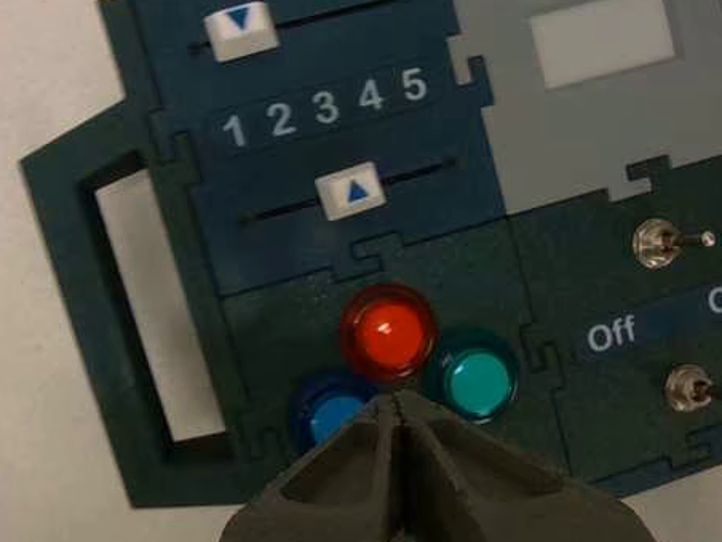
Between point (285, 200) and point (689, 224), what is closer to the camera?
point (285, 200)

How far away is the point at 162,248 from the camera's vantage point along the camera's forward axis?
0.968ft

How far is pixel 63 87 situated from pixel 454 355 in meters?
0.20

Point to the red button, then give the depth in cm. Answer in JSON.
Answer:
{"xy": [390, 334], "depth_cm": 22.0}

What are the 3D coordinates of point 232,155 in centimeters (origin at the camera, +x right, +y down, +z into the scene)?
(-4.1, -3.6, 21.9)

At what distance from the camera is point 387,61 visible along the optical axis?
22.5cm

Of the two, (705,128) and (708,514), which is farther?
(708,514)

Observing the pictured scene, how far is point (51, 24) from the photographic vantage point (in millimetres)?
291

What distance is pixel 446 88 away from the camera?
0.23 m

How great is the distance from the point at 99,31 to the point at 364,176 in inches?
6.18

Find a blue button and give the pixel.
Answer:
(331,411)

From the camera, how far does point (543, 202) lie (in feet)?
0.77

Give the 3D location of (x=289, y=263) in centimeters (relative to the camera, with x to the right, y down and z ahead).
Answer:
(-2.3, -0.2, 22.3)

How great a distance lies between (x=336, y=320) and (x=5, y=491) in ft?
0.60

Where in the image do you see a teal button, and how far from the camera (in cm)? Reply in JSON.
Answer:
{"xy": [473, 381], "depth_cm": 22.5}

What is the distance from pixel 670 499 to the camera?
1.107 feet

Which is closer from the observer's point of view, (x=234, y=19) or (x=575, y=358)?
(x=234, y=19)

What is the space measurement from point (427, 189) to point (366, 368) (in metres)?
0.06

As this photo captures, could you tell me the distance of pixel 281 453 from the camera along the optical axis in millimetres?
225

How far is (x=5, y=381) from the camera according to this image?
295 mm
